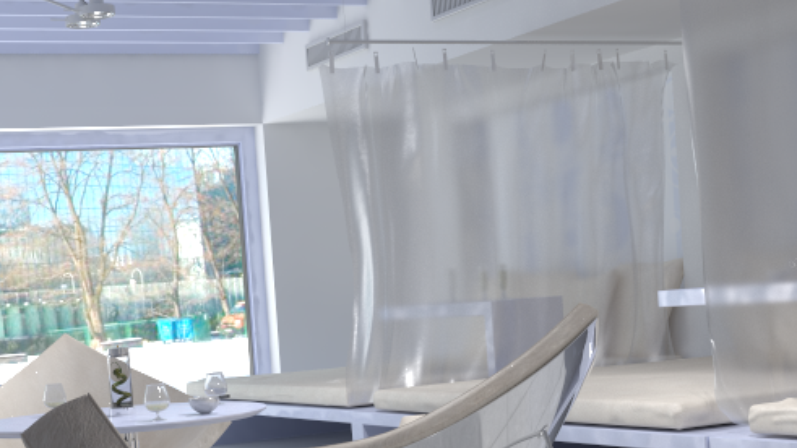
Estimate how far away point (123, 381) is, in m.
3.951
